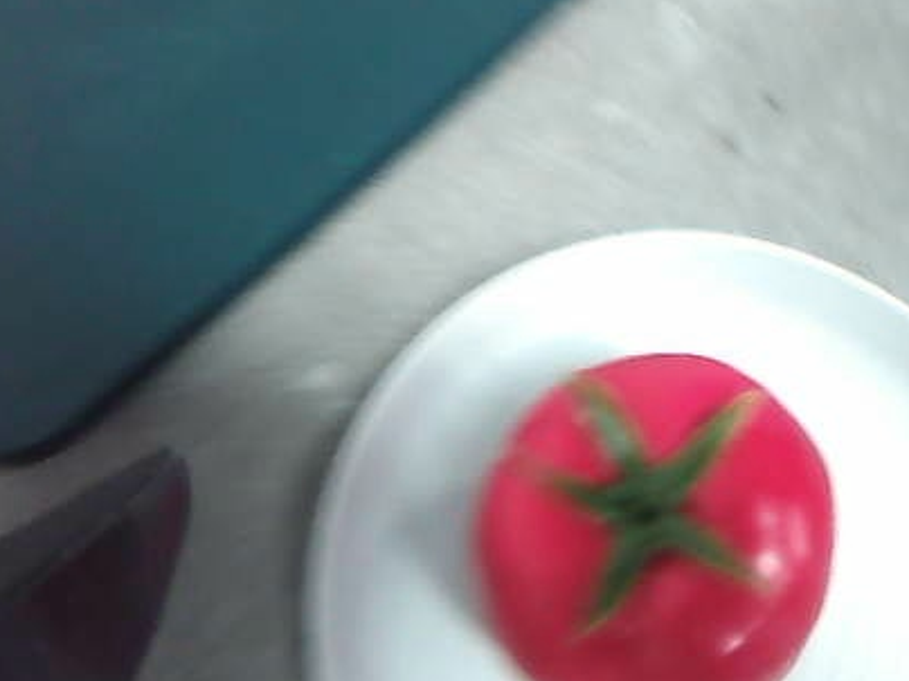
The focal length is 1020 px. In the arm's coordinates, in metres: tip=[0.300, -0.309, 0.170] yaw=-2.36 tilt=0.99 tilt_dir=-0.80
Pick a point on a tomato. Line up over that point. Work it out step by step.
Tomato: pixel (655, 527)
Spot straight below the gripper: (574, 668)
Gap right in the image ≈ 0.016 m
Gap up in the image ≈ 0.023 m
Image right, in the arm's axes = (cos(yaw), sin(yaw)) = (cos(-2.36), sin(-2.36)) = (-0.710, -0.704)
Image up, in the arm's axes = (-sin(yaw), cos(yaw)) = (0.704, -0.710)
Move = gap right · image right + gap up · image up = 0.016 · (-0.710, -0.704) + 0.023 · (0.704, -0.710) = (0.005, -0.028) m
Target = tip + move = (0.300, -0.309) + (0.005, -0.028) = (0.305, -0.337) m
Distance to move = √(0.005² + (-0.028)²) = 0.028 m
Lined up already (within 0.02 m)? 0.028 ≥ 0.02, so no
